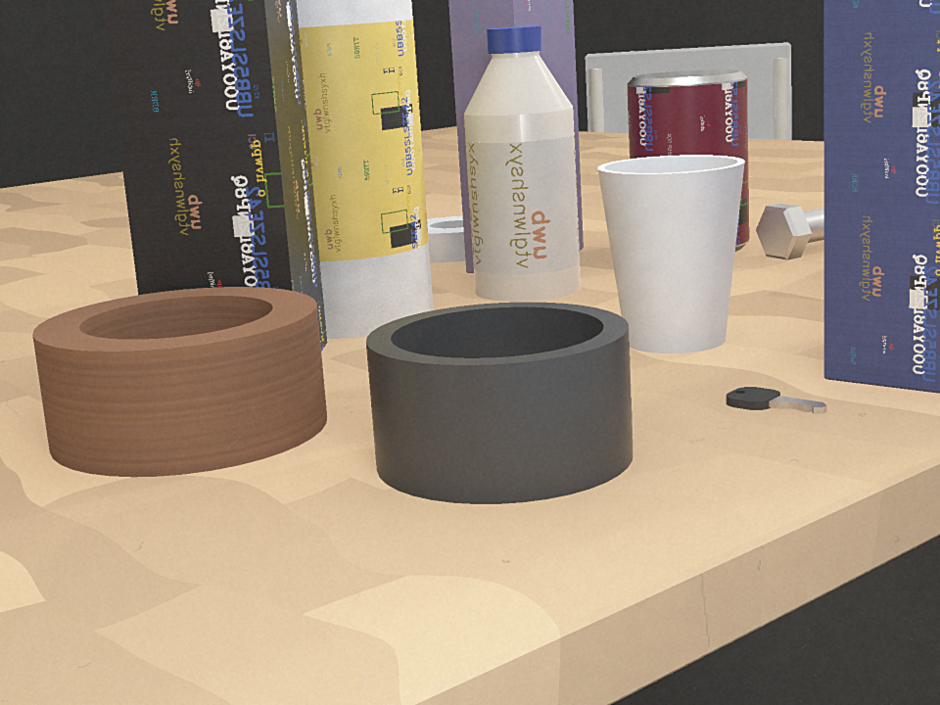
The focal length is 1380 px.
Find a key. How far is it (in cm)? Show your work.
Location: (770, 400)
Opposite edges: (726, 396), (823, 402)
Apparent span = √((823 - 726)² + (402 - 396)²) = 97 px
Real span ≈ 3.7 cm
Distance from the camera = focal length · real span / apparent span = 1380 · 3.7 / 97 = 52.6 cm
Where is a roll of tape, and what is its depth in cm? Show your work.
Location: (181, 380)
Opposite edges: (42, 397), (322, 366)
Apparent span = √((322 - 42)² + (397 - 366)²) = 282 px
Real span ≈ 10.7 cm
Distance from the camera = focal length · real span / apparent span = 1380 · 10.7 / 282 = 52.4 cm
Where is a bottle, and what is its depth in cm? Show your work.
Location: (522, 175)
Opposite edges: (467, 166), (575, 161)
Apparent span = √((575 - 467)² + (166 - 161)²) = 108 px
Real span ≈ 5.9 cm
Distance from the camera = focal length · real span / apparent span = 1380 · 5.9 / 108 = 75.4 cm
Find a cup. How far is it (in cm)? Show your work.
Location: (673, 247)
Opposite edges: (612, 256), (734, 252)
Apparent span = √((734 - 612)² + (256 - 252)²) = 122 px
Real span ≈ 5.5 cm
Distance from the camera = focal length · real span / apparent span = 1380 · 5.5 / 122 = 62.2 cm
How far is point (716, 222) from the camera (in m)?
0.614
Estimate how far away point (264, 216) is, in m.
0.600
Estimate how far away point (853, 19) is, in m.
0.533
